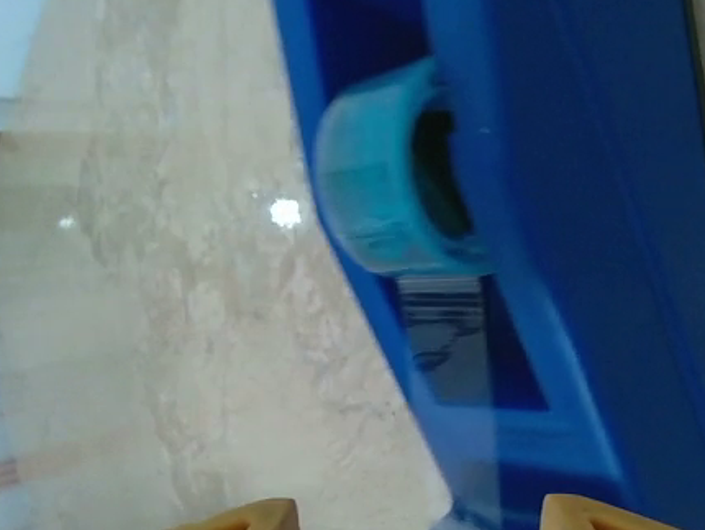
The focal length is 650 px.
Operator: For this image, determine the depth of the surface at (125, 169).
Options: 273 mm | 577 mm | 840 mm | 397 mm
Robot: 397 mm
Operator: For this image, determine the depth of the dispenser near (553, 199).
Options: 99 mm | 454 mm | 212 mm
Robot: 99 mm
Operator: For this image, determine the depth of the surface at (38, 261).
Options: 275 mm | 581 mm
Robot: 581 mm
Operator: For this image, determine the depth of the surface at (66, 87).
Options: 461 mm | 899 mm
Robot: 461 mm
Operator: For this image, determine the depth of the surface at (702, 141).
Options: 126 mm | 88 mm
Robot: 126 mm
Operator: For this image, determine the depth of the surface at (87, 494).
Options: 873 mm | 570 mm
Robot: 570 mm
